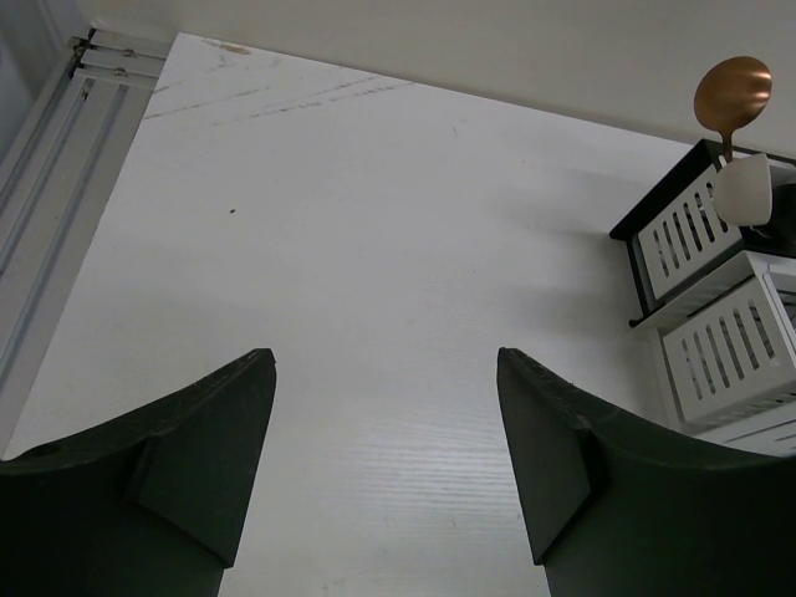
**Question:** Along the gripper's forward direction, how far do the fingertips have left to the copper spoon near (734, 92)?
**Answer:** Approx. 25.5 cm.

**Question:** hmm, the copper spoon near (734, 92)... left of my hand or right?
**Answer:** Right.

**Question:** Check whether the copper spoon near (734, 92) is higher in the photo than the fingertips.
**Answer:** Yes.

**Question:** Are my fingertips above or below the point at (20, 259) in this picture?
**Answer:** Below.

